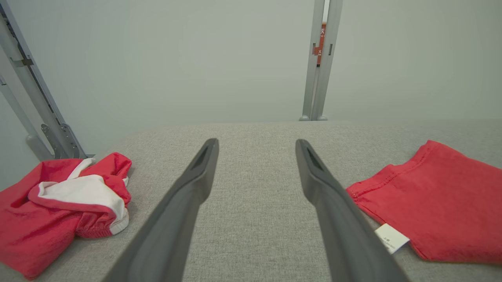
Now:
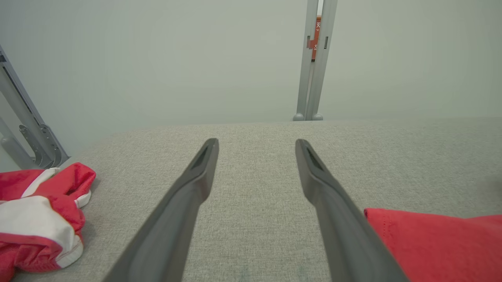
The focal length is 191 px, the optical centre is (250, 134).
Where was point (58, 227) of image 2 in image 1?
[113, 199]
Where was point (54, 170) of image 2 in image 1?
[90, 160]
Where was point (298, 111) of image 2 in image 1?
[303, 113]
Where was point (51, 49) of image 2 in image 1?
[76, 54]
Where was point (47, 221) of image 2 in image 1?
[105, 193]
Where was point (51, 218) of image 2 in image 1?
[108, 192]
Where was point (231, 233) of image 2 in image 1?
[253, 208]
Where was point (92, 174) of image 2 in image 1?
[129, 162]
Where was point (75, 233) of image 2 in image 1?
[124, 206]
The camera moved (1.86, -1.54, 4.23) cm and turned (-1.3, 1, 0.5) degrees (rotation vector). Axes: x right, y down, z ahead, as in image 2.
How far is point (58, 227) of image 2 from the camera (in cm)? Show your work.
Same point in image 1: (113, 199)
Lens distortion: too large to triangulate
Depth ≈ 15.8 cm
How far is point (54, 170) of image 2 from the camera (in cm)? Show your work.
Same point in image 1: (90, 160)
Lens distortion: too large to triangulate
Depth ≈ 28.7 cm
